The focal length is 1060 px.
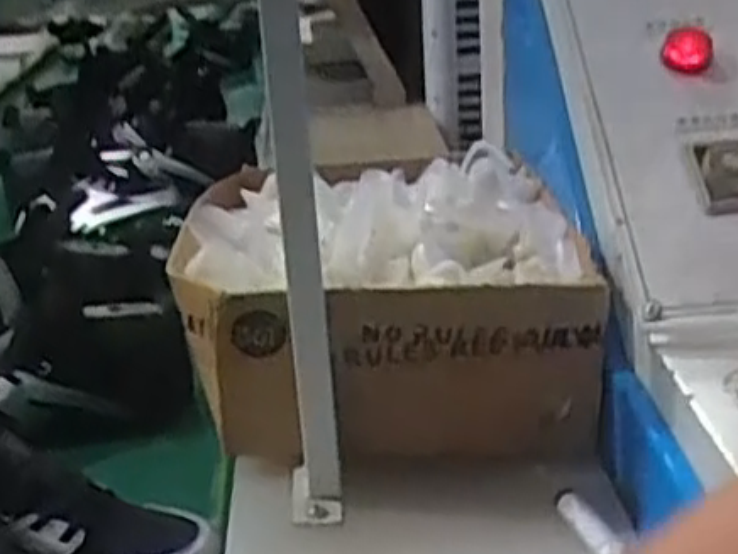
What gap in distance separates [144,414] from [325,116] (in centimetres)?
86.4

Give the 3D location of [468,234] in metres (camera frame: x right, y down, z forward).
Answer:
(0.074, -0.032, 0.796)

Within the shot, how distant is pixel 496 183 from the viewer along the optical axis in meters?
0.850

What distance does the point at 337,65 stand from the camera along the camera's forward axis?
1706mm

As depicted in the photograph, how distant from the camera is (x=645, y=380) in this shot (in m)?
0.634

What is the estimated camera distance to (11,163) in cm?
132.8

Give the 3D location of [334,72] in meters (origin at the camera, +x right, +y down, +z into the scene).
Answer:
(-0.056, -0.332, 1.723)

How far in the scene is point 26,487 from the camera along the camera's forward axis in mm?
657

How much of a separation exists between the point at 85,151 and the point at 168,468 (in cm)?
57.3

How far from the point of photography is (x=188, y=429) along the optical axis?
33.55 inches

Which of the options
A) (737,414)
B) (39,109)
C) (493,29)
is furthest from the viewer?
(39,109)

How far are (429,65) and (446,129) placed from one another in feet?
0.379

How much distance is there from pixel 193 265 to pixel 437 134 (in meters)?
0.965

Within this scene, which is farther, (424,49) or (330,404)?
(424,49)

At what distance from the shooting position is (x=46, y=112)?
1500 millimetres

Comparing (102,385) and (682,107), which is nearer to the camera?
(682,107)

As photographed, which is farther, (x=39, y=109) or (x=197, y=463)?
(x=39, y=109)

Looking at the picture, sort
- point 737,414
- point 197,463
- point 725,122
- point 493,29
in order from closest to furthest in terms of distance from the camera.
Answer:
point 737,414 < point 725,122 < point 197,463 < point 493,29

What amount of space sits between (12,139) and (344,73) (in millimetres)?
522

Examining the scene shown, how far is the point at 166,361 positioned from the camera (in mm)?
857

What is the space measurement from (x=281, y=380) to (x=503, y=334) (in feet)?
0.461

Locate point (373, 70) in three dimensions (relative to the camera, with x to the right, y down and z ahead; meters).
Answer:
(0.006, -0.316, 1.630)

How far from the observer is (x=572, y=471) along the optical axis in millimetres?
663
